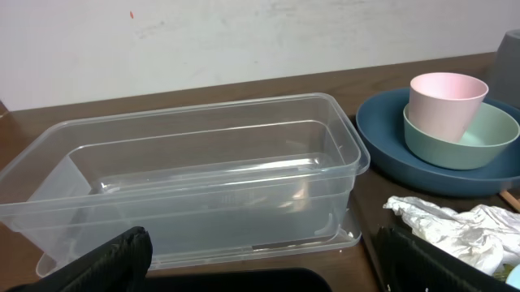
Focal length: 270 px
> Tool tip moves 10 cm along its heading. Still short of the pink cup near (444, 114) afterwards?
Yes
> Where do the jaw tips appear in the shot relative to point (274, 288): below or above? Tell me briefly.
The jaw tips appear above point (274, 288) in the shot.
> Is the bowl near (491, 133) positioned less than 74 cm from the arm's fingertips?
Yes
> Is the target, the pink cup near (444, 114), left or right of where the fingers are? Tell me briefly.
Pretty sure it's right.
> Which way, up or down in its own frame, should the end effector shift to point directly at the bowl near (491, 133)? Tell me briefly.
The gripper should go down.
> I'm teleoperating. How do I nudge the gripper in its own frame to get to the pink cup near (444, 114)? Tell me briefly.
Go 20.2 cm right, 2.3 cm down and 20.4 cm forward.
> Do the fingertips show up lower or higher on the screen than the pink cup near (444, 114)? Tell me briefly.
In the image, the fingertips appear lower than the pink cup near (444, 114).
